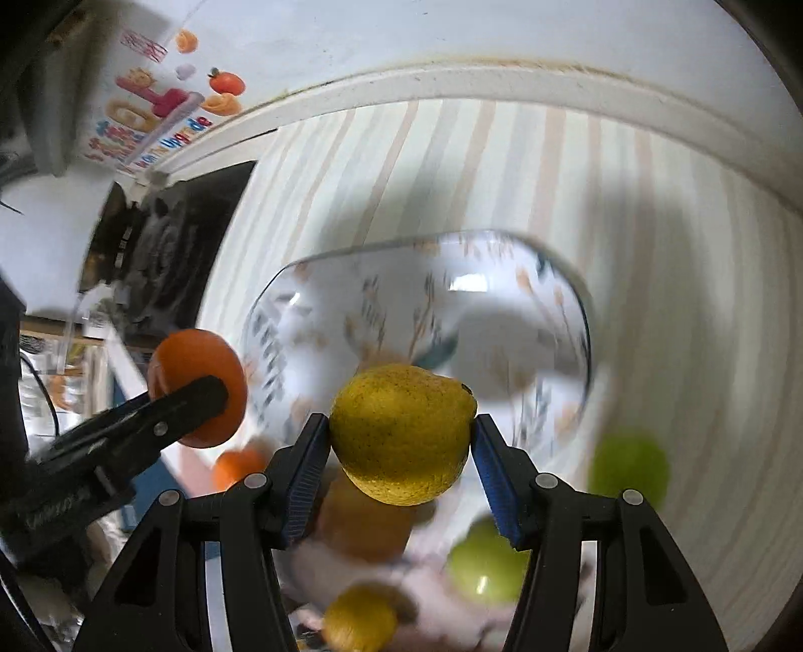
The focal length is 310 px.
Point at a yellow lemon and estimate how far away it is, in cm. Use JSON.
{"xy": [400, 422], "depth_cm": 10.3}
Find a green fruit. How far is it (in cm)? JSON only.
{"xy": [628, 460], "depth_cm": 14.8}
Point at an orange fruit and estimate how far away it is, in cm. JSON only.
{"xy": [232, 465], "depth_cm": 24.0}
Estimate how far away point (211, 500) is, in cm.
6.6
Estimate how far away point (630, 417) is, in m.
0.152
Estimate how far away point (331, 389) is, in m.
0.239
